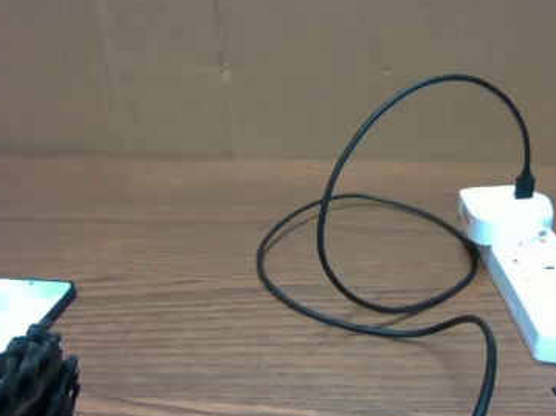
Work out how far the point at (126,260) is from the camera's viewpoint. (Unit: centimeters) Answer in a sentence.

It's 46.4 cm away.

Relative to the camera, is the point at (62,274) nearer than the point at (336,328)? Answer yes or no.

no

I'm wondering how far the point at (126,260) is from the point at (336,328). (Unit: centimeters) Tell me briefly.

Looks like 20.6 cm.

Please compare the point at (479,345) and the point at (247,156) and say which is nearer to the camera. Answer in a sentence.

The closer one is the point at (479,345).

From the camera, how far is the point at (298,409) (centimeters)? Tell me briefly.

30.9 cm, roughly.

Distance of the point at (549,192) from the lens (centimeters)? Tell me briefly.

Looks like 51.5 cm.

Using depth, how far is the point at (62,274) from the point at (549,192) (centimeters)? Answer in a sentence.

It comes to 48.4 cm.

